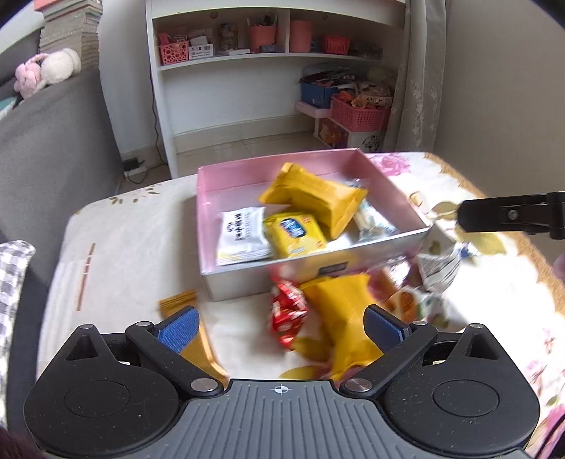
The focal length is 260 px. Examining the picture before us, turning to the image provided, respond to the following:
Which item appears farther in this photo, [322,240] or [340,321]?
[322,240]

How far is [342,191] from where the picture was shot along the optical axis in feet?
1.04

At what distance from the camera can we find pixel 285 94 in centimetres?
114.8

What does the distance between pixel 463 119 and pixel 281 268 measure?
100.9cm

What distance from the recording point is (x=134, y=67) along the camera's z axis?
2.449 ft

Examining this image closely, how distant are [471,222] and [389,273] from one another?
147 millimetres

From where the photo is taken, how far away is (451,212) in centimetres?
37.4

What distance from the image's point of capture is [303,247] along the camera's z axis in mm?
277

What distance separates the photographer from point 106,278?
10.62 inches

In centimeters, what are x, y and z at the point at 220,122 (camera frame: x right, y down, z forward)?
(-29.6, -58.4, 114.2)

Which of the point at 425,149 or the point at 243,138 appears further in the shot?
the point at 243,138

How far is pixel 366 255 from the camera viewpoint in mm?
267

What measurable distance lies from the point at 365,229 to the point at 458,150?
0.90 metres

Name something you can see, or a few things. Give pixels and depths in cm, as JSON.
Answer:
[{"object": "white wrapper", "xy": [440, 270], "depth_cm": 24.1}, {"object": "red packet", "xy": [286, 313], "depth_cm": 22.1}, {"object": "white packet", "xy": [244, 235], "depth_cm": 30.1}, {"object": "pink box", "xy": [226, 177], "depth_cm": 37.7}, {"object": "small yellow biscuit packet", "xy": [295, 233], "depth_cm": 29.1}, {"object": "big yellow packet", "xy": [314, 198], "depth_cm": 31.0}]

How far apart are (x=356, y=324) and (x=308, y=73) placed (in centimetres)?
125.3

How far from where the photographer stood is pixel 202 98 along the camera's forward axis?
1.01 m

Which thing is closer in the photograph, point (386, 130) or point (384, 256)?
point (384, 256)

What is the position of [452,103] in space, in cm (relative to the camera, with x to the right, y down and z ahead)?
(67.2, -55.7, 77.2)
